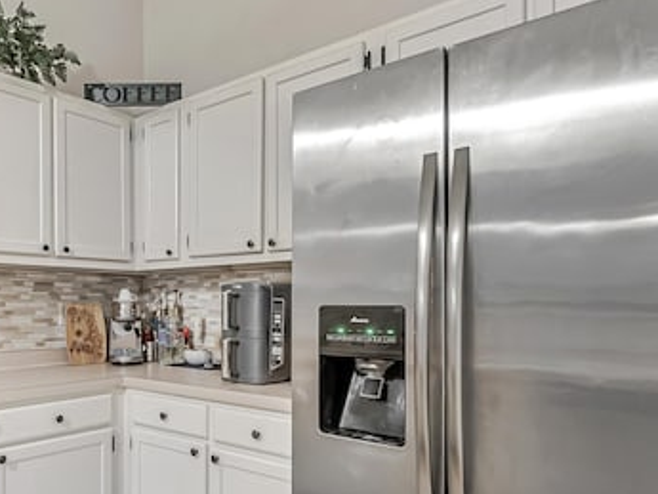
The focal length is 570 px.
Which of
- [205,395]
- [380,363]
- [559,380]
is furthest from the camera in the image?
[205,395]

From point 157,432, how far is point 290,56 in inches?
68.5

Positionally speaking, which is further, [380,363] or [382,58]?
[382,58]

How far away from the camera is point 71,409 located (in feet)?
6.17

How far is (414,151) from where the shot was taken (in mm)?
1343

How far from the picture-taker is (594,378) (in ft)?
3.64

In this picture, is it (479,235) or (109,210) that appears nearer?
(479,235)

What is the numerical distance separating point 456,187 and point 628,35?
0.37 m

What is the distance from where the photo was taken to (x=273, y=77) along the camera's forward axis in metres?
2.19

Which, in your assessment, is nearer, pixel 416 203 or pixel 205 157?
pixel 416 203

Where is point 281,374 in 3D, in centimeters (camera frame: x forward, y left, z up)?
(201, 18, -46)

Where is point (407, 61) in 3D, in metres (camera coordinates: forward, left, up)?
(1.38, -0.16, 0.41)

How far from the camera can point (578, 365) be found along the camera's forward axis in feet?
3.68

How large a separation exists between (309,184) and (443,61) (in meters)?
0.40

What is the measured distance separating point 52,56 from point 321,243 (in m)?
1.63

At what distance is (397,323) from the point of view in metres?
1.32

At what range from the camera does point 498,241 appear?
3.97 ft

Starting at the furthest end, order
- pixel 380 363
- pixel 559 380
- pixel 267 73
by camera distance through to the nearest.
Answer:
pixel 267 73 → pixel 380 363 → pixel 559 380

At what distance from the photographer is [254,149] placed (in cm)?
220

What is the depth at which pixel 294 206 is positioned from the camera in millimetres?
1501

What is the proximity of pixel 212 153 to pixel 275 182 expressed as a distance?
36 cm

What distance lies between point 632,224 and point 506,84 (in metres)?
0.36

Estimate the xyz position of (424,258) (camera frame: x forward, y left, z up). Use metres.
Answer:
(1.25, -0.19, -0.03)
